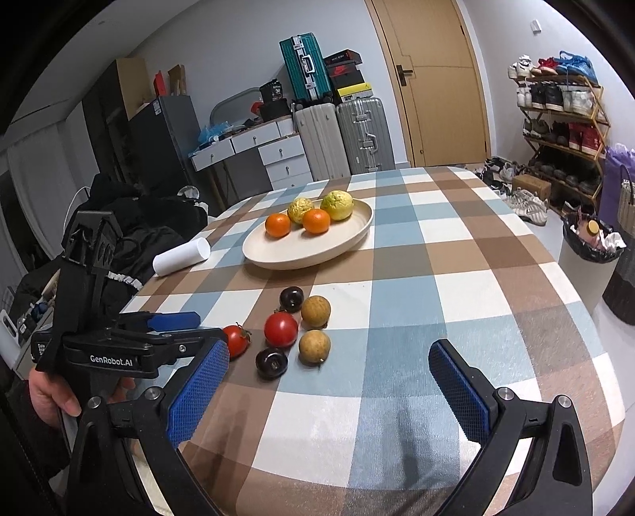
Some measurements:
The breadth of the rough brown round fruit at pixel (314, 346) is about 2.4 centimetres.
From the red tomato at pixel (281, 326) to the rough brown round fruit at pixel (314, 346) it is 3.6 centimetres.
Measured from the camera, the red tomato at pixel (281, 326) is 19.5 centimetres away.
